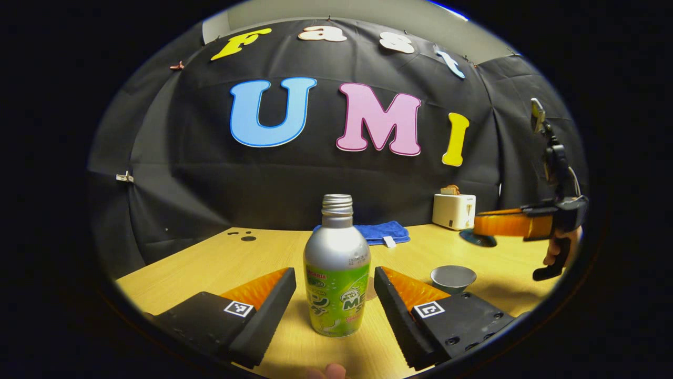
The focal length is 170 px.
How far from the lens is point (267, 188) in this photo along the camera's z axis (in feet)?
1.808

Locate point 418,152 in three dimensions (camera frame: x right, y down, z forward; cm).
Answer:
(31.6, -18.4, 61.7)

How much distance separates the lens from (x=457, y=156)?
66.5 cm

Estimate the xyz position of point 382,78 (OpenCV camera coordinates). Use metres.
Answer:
(0.171, -0.527, 0.524)

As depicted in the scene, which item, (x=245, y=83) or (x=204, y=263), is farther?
(x=245, y=83)

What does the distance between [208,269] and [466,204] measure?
0.879m

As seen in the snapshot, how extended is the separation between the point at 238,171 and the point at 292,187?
21.0cm

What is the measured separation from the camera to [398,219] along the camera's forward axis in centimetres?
67.9

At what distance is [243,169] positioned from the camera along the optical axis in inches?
20.52

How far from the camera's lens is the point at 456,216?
1.924ft

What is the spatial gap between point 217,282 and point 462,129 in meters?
1.093

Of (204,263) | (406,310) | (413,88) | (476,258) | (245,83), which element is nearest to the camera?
(406,310)

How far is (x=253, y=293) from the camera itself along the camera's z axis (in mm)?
87

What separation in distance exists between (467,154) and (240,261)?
3.409ft

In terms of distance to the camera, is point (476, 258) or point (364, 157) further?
point (364, 157)

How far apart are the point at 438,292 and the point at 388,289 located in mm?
38

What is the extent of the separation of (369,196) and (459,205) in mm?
389

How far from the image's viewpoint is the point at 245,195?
54.2cm

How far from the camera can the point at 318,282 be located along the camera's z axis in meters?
0.123

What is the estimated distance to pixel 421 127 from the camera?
23.91 inches

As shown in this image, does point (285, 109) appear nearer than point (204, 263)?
No

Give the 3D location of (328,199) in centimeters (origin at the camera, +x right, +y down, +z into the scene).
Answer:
(-0.9, 0.6, 13.8)

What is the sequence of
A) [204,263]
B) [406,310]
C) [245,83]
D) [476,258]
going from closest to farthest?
[406,310] < [204,263] < [476,258] < [245,83]
